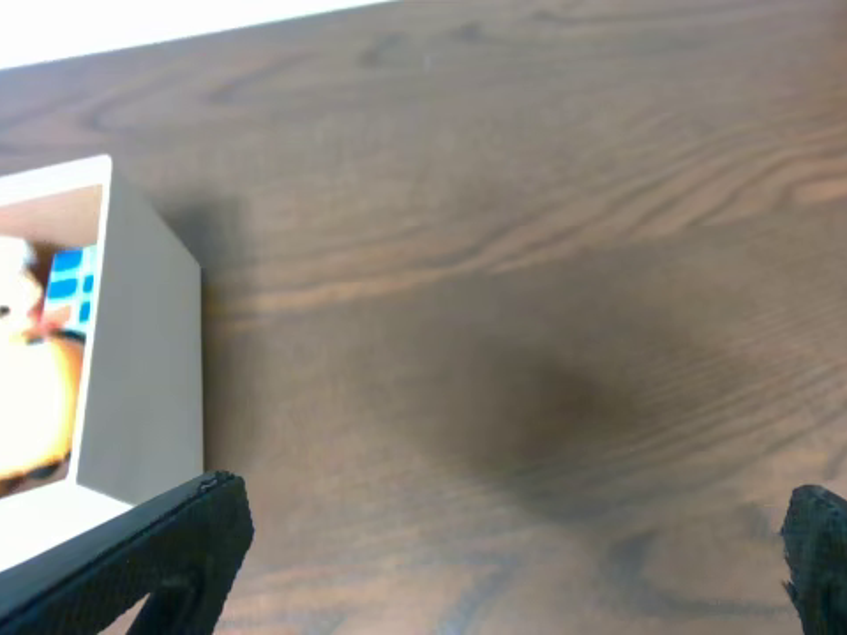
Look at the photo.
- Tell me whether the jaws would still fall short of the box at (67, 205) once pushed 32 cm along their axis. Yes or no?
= no
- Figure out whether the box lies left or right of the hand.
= left
